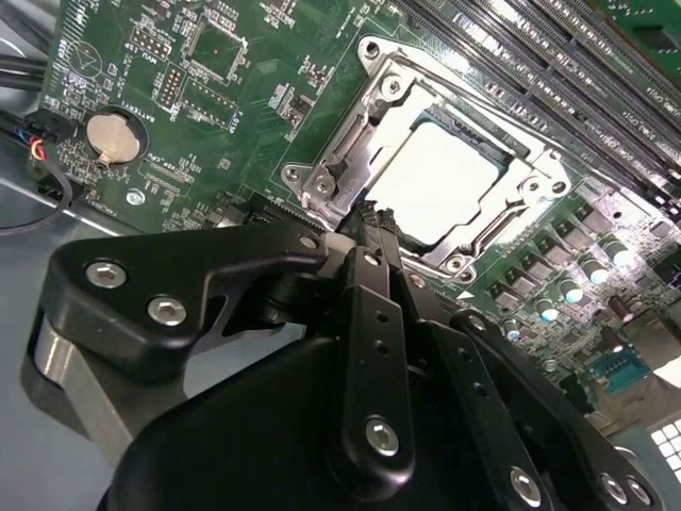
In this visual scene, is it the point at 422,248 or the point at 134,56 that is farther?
the point at 422,248

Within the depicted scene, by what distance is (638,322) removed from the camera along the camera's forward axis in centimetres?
21.0

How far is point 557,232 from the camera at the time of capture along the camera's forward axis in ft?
0.603

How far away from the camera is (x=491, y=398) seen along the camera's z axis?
82 millimetres

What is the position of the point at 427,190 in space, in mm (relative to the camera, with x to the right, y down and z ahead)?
(35, -25, 166)

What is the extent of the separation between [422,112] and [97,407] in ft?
0.437

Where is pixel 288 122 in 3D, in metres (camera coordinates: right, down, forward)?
(-0.019, -0.050, 0.161)

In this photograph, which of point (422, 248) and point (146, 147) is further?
point (422, 248)

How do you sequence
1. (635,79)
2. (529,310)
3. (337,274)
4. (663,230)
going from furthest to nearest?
(529,310) > (663,230) > (635,79) > (337,274)

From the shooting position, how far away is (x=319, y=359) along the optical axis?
82 millimetres

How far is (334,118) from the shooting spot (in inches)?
6.27

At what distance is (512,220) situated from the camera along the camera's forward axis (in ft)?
0.578

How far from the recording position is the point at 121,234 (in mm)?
186

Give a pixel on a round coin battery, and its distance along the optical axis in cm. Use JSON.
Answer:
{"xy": [112, 137], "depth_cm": 16.0}

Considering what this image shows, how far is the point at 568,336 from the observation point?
0.220 meters

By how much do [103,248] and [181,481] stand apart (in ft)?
0.144

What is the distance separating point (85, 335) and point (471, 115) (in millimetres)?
140

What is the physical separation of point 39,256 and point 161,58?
0.087 m

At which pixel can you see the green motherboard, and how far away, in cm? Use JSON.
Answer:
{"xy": [235, 118], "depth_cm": 16.1}

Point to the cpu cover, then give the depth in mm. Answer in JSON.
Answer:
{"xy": [356, 132], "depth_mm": 157}
